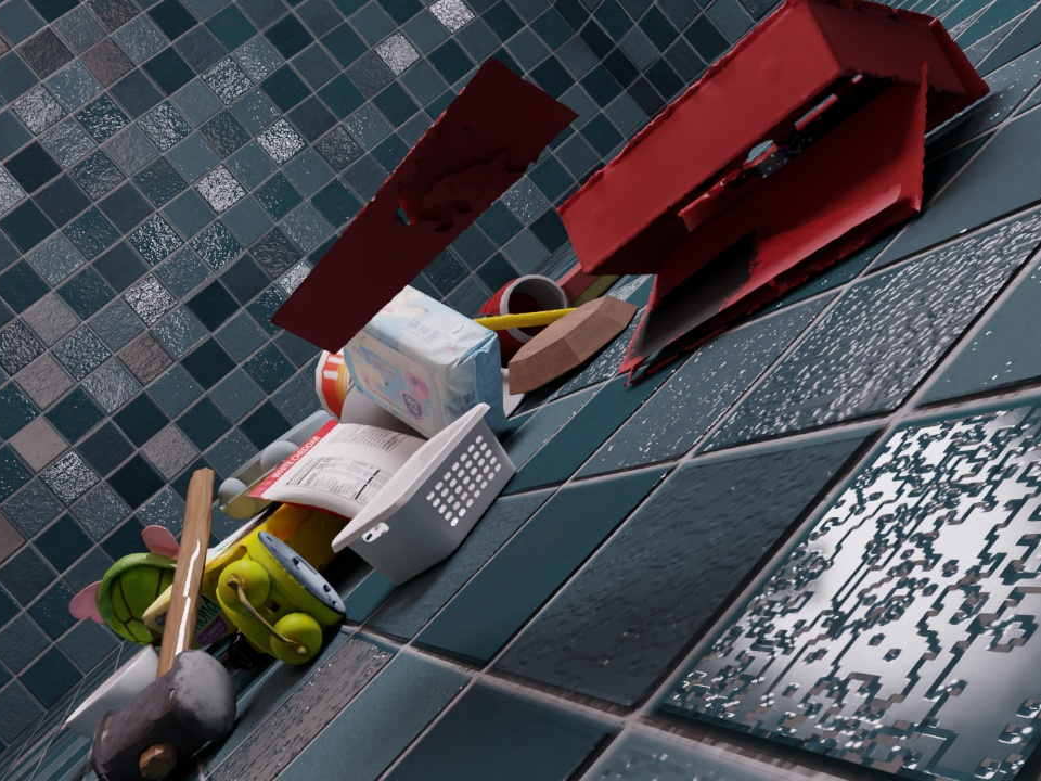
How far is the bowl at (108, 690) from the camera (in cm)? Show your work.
Opposite edges: (72, 730), (157, 653)
Actual span ≈ 12.2 cm
Apparent span = √((157 - 72)² + (730 - 653)²) = 115 px
Focal length ≈ 1000 px
Distance from the camera = focal length × actual span / apparent span = 1000 × 12.2 / 115 = 106.1 cm
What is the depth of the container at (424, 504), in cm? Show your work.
Opposite edges: (489, 406), (354, 551)
Actual span ≈ 13.0 cm
Apparent span = √((489 - 354)² + (551 - 406)²) = 198 px
Distance from the camera = focal length × actual span / apparent span = 1000 × 13.0 / 198 = 65.7 cm
